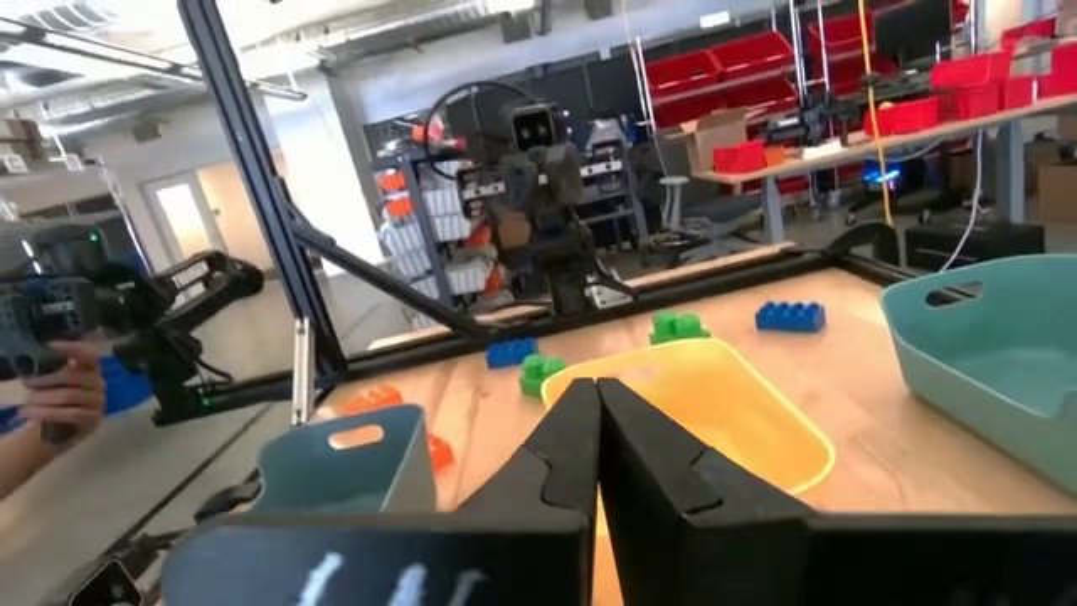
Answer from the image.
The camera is 261 mm above the table.
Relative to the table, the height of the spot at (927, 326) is 44 mm.
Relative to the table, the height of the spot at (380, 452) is 54 mm.
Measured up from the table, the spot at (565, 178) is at 209 mm.
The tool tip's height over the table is 209 mm.
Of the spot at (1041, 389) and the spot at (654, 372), the spot at (654, 372) is higher.
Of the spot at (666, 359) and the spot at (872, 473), the spot at (666, 359) is higher.
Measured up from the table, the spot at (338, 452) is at 62 mm.
